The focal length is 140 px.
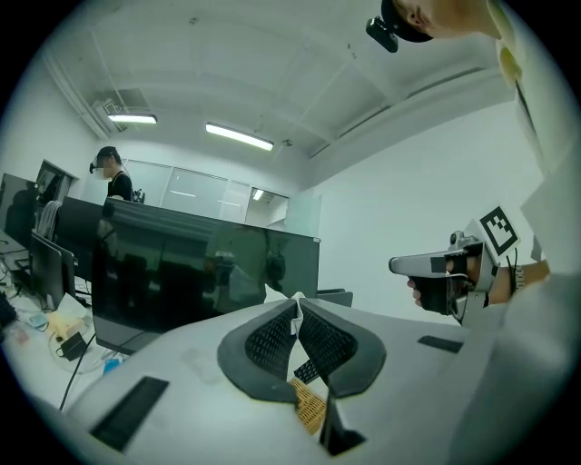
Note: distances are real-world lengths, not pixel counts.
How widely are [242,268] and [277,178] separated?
2995 millimetres

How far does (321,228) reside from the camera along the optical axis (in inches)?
87.91

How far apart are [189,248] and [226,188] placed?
265.4cm

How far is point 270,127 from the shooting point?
246.2cm

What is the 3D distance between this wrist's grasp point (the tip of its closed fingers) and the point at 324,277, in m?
1.99

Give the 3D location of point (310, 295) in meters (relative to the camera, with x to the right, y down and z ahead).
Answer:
(0.057, 0.193, 0.386)

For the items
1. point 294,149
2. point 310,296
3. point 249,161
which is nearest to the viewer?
point 310,296

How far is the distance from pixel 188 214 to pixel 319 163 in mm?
3228

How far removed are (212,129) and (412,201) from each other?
2.87m

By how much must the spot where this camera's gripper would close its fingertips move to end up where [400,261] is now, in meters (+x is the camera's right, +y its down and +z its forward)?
(0.152, -0.010, 0.058)

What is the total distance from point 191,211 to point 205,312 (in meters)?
2.64

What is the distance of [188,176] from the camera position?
85.74 inches

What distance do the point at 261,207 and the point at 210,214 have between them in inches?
55.60

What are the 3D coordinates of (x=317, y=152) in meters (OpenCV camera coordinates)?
(0.625, -1.963, 3.069)

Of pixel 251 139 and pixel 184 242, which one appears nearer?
pixel 184 242

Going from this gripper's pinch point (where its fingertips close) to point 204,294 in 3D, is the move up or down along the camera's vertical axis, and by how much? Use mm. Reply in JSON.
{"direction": "down", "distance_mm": 88}

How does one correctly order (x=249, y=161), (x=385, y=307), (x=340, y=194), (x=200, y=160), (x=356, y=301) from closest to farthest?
(x=385, y=307)
(x=356, y=301)
(x=340, y=194)
(x=200, y=160)
(x=249, y=161)

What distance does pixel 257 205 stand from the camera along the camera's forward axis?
3.44m

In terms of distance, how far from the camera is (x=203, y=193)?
2.32 meters

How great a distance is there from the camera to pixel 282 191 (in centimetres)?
304.7

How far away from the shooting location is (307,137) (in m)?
2.76

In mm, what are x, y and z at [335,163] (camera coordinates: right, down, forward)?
(846, -1318, 2437)

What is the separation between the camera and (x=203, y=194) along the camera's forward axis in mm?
2317

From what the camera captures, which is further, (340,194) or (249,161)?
(249,161)

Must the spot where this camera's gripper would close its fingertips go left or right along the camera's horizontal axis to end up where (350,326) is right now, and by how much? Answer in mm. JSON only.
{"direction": "right", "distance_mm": 23}

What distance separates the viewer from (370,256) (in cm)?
140.3

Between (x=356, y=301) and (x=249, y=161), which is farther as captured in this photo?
(x=249, y=161)
